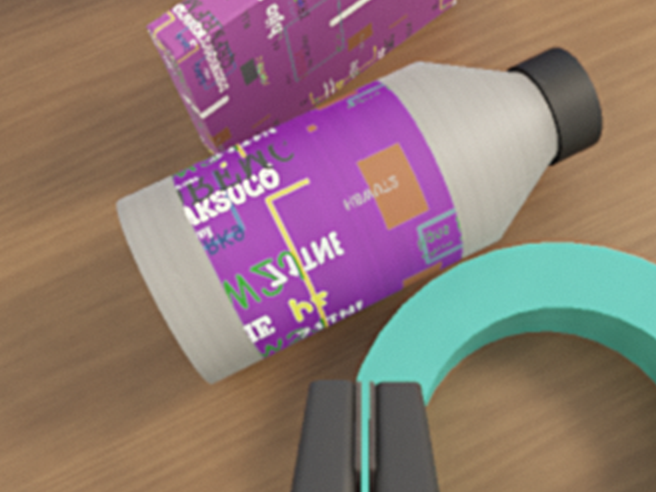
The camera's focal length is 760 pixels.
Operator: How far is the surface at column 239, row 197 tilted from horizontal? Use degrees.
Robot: Roughly 5°
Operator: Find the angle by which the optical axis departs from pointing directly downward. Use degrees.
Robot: Roughly 22°
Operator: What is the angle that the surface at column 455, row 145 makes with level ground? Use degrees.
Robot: Roughly 20°
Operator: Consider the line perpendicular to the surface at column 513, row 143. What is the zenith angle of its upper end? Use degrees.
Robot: Roughly 44°
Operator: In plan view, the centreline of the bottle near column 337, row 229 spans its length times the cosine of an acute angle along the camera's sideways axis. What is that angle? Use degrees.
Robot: Roughly 26°
